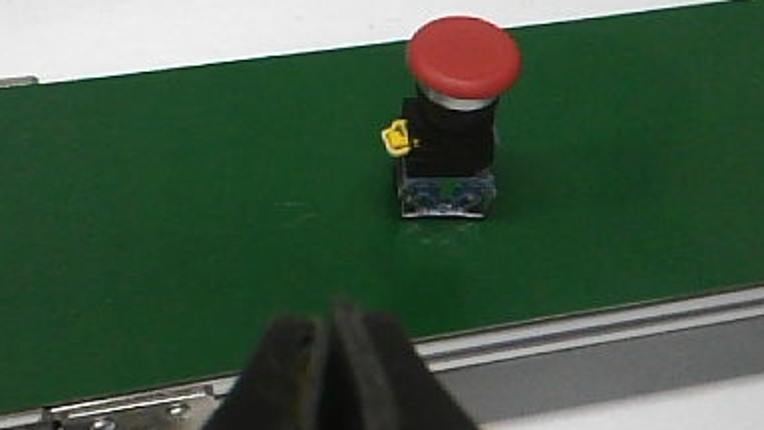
> I'm wondering whether the red button is less wide than 2cm.
1: Yes 2: No
2
> What's the range from the camera to the red button?
1: 31.2cm 2: 64.2cm 3: 15.2cm
1
